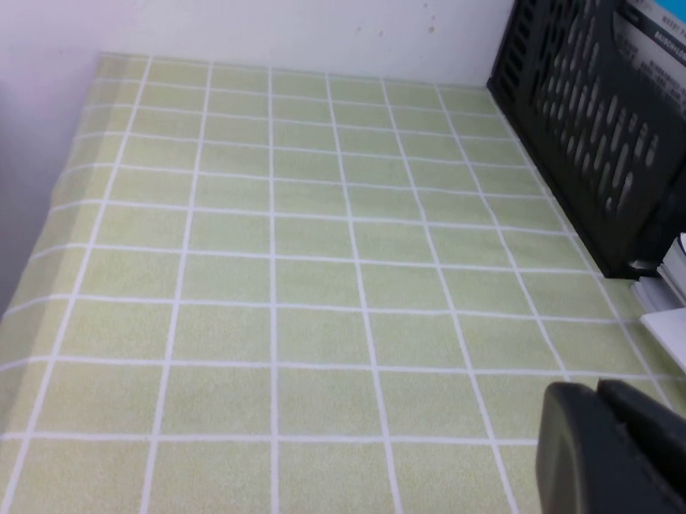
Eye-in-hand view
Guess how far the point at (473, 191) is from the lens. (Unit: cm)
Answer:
Approx. 45.3 centimeters
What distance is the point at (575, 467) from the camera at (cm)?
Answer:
Approx. 9.2 centimeters
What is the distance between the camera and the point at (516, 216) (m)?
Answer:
Approx. 0.436 meters
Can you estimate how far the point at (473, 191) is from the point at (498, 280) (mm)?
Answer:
Approx. 95 millimeters
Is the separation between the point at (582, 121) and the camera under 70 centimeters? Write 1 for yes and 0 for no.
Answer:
1
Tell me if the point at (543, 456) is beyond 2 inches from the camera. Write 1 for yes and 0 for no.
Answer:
1
